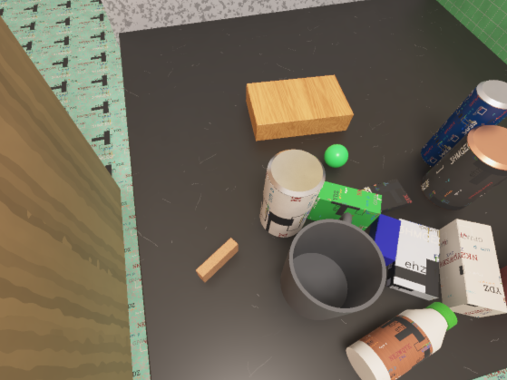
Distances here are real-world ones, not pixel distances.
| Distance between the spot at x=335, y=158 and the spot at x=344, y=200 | 10 centimeters |
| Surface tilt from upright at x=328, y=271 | 90 degrees |
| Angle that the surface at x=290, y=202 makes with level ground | 90 degrees |
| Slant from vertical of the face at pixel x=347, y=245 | 2 degrees |
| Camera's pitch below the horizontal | 58 degrees |
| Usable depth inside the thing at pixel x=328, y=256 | 9 centimeters |
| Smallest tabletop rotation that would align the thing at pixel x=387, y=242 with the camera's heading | 16 degrees |
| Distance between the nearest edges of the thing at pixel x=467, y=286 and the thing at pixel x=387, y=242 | 6 centimeters |
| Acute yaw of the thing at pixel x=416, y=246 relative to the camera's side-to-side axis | 72 degrees |
